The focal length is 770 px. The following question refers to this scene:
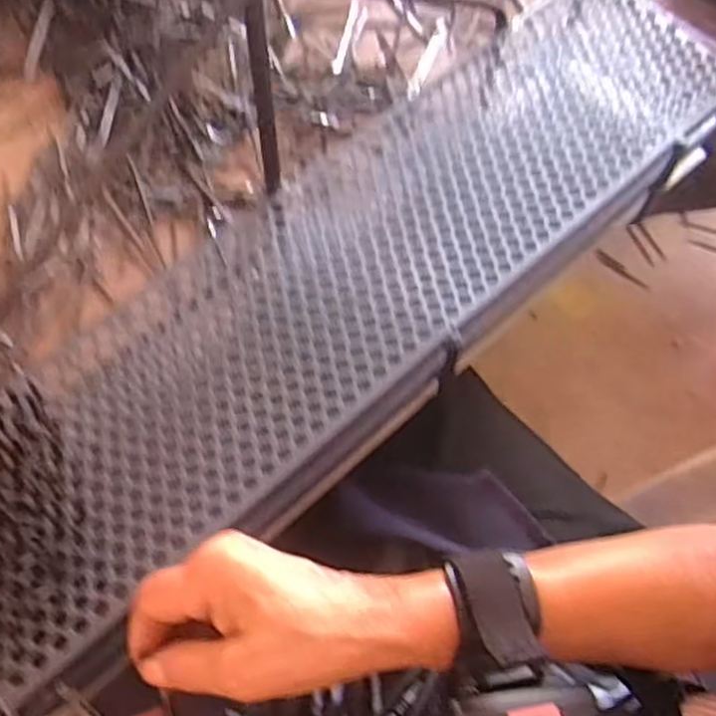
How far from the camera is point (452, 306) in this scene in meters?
0.46

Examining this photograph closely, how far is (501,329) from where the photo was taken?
1.704 feet

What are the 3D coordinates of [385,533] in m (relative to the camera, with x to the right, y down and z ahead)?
(0.018, 0.117, 0.501)

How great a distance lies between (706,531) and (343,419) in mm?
186

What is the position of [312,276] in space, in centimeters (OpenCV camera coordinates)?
(-2.7, -4.7, 46.5)

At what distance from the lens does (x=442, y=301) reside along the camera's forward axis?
1.509ft

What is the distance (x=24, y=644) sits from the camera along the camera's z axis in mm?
346

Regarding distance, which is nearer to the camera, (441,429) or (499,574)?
(499,574)

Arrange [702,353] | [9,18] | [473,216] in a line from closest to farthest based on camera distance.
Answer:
[473,216]
[9,18]
[702,353]

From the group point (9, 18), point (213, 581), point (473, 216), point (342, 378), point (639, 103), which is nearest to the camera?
point (213, 581)

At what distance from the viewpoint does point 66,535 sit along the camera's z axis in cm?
37.7

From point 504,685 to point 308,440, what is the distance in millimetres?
164

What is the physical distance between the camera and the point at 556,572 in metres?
0.32

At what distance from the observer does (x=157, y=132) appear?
58.5 centimetres

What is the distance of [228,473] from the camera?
1.301ft

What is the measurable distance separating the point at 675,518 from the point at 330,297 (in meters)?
0.29

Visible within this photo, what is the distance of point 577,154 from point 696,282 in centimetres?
84.8

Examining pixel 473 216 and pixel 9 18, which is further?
pixel 9 18

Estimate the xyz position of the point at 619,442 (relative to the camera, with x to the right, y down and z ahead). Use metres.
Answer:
(0.376, 0.125, 1.110)

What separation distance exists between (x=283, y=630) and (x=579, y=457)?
0.92 meters

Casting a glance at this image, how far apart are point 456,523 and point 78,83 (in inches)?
17.56

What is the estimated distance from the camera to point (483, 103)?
0.54m
